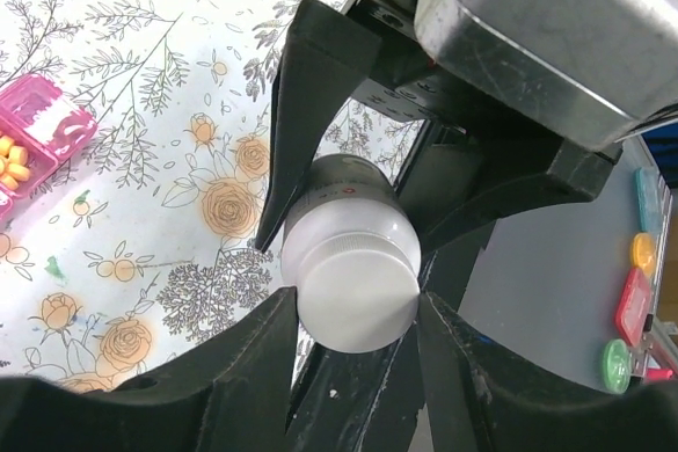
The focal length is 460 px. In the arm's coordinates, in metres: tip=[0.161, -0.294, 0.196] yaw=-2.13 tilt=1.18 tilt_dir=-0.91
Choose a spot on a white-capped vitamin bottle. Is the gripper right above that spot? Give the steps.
White-capped vitamin bottle: pixel (351, 246)
Going straight down, the gripper lands at: (357, 300)
Error right in the image ≈ -0.012 m
Error up in the image ≈ 0.015 m
Image right, in the arm's axes = (cos(yaw), sin(yaw)) = (cos(-2.13), sin(-2.13)) = (-0.531, -0.848)
Image up, in the arm's axes = (-sin(yaw), cos(yaw)) = (0.848, -0.531)
Move = error right × image right + error up × image up = -0.012 × (-0.531, -0.848) + 0.015 × (0.848, -0.531) = (0.019, 0.002) m
New position = tip + move = (0.161, -0.294) + (0.019, 0.002) = (0.180, -0.292) m
Distance to move = √(0.019² + 0.002²) = 0.019 m
Lined up (within 0.02 m)? 0.019 < 0.02, so yes
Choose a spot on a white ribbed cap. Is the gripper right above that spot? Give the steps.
White ribbed cap: pixel (356, 282)
Going straight down, the gripper lands at: (357, 300)
Error right in the image ≈ -0.008 m
Error up in the image ≈ 0.004 m
Image right, in the arm's axes = (cos(yaw), sin(yaw)) = (cos(-2.13), sin(-2.13)) = (-0.531, -0.848)
Image up, in the arm's axes = (-sin(yaw), cos(yaw)) = (0.848, -0.531)
Move = error right × image right + error up × image up = -0.008 × (-0.531, -0.848) + 0.004 × (0.848, -0.531) = (0.008, 0.005) m
New position = tip + move = (0.161, -0.294) + (0.008, 0.005) = (0.169, -0.289) m
Distance to move = √(0.008² + 0.005²) = 0.009 m
Lined up (within 0.02 m)? 0.009 < 0.02, so yes
